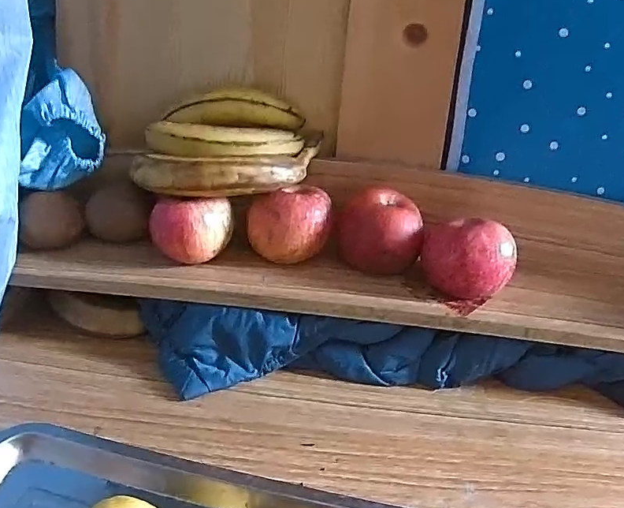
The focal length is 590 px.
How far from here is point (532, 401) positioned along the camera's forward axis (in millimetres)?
427

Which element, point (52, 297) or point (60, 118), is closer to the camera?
point (60, 118)

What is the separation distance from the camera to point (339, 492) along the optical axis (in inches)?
13.41

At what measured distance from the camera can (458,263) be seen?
40.9cm

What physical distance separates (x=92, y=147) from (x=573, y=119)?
1.293ft

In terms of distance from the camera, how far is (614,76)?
420mm

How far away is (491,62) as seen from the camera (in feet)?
1.45

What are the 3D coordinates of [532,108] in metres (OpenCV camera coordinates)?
(0.175, -0.125, 0.450)

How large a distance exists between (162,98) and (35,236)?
0.16 meters

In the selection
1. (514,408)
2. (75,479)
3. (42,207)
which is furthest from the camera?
(42,207)

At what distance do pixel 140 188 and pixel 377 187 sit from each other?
0.19 m

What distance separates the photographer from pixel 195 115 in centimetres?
47.0

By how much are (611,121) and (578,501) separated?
0.30 meters

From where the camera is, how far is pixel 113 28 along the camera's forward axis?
483 mm

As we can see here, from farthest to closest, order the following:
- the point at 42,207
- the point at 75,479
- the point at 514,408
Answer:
the point at 42,207, the point at 514,408, the point at 75,479

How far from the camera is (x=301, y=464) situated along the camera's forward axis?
1.190 ft

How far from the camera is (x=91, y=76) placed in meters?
0.50

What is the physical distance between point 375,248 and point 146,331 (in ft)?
0.67

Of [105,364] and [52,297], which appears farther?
[52,297]

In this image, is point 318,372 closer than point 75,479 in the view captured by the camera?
No

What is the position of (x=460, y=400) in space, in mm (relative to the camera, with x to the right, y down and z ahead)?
(113, 109, 427)

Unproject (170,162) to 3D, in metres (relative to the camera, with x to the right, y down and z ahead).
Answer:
(-0.104, -0.070, 0.429)

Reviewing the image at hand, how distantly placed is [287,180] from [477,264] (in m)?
0.15
